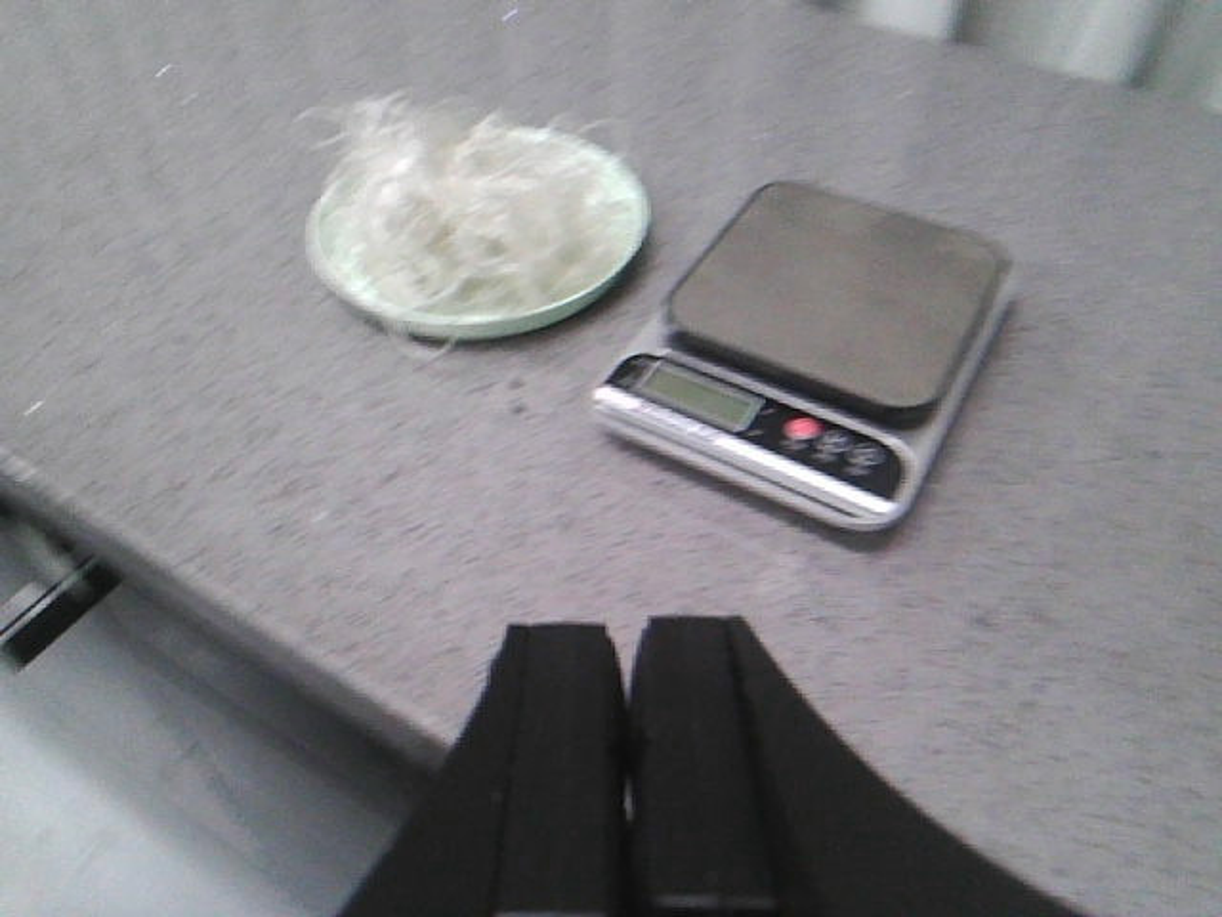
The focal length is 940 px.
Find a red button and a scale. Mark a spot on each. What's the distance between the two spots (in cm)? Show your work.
Red button: at (804, 428), depth ≈ 41.3 cm
Scale: at (804, 371), depth ≈ 41.8 cm
Offset in the image plane ≈ 2.6 cm
Depth offset = 41.8 − 41.3 = 0.5 cm
Distance = √(offset in the image plane² + depth offset²) = √(2.6² + 0.5²) = 2.6 cm
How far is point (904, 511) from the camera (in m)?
0.409
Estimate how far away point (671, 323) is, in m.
0.443
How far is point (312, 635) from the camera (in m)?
0.367
